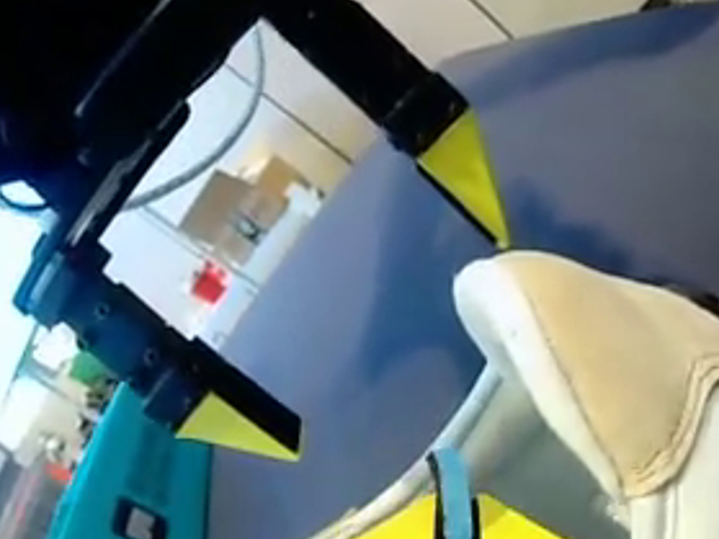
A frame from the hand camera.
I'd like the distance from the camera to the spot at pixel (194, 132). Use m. ~2.13 m.
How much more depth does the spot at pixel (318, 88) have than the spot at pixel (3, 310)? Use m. ~0.73 m.
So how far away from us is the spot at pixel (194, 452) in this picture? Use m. ~0.62 m.
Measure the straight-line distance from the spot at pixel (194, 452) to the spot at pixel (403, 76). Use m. ~0.60 m.
